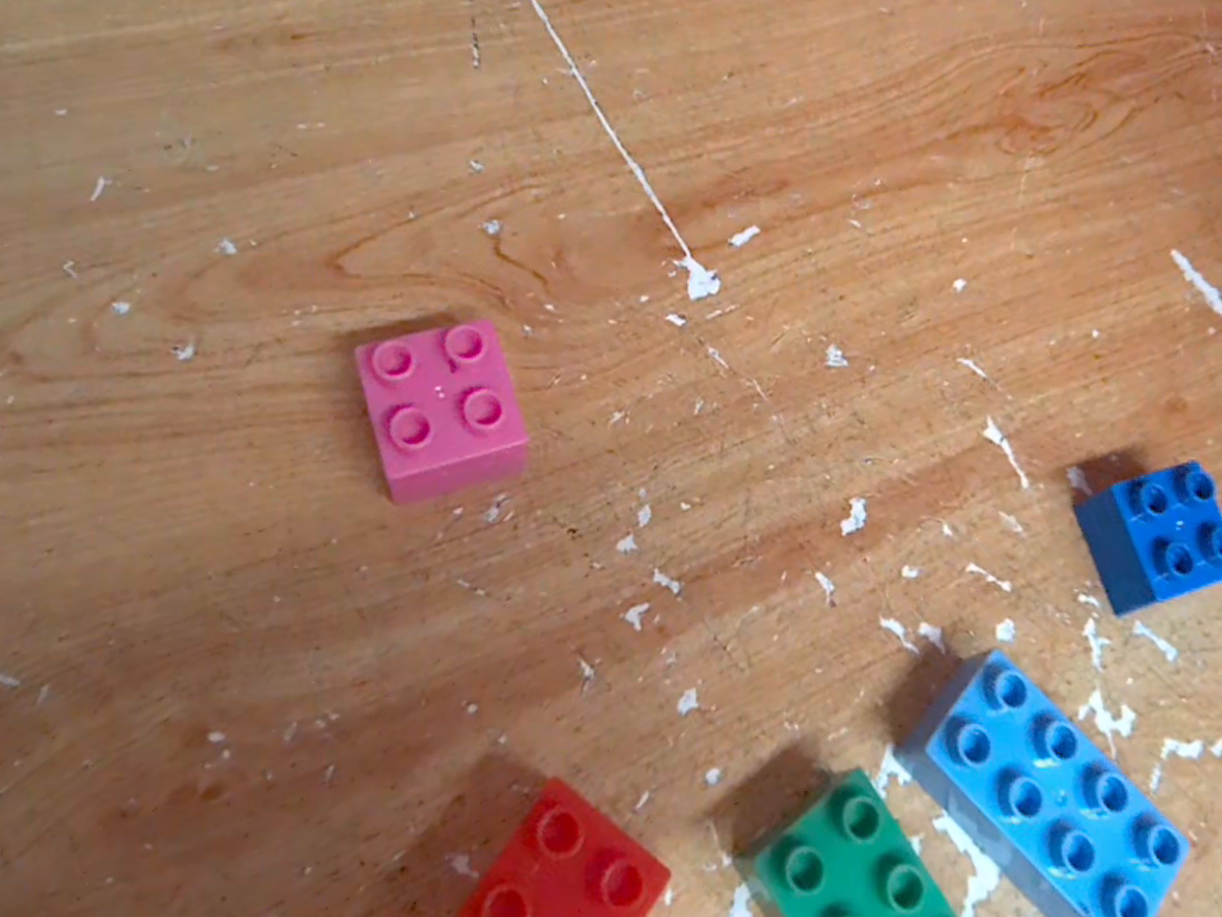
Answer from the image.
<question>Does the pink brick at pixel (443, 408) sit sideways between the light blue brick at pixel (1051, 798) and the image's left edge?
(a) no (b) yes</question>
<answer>(b)</answer>
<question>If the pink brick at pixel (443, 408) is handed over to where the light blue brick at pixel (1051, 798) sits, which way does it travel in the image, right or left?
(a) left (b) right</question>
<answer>(b)</answer>
